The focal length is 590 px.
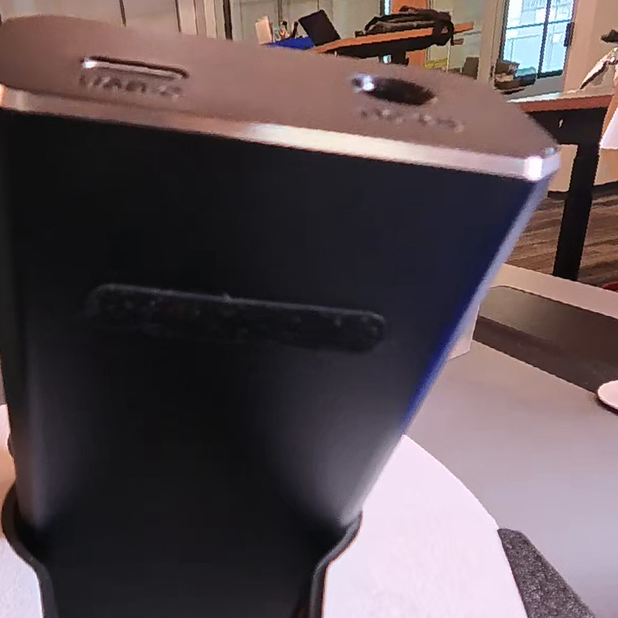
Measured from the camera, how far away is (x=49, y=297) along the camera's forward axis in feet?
0.189

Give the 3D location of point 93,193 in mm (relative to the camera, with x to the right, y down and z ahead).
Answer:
(-19, -10, 53)

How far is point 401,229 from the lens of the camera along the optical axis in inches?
2.38

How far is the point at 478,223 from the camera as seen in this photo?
0.061 meters

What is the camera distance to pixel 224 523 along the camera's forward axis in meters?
0.080

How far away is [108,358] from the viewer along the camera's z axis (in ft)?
0.206

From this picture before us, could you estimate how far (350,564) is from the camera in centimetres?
8.1

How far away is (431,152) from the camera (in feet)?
0.191

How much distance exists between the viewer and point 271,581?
88 millimetres

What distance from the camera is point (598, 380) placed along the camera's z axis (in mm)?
515
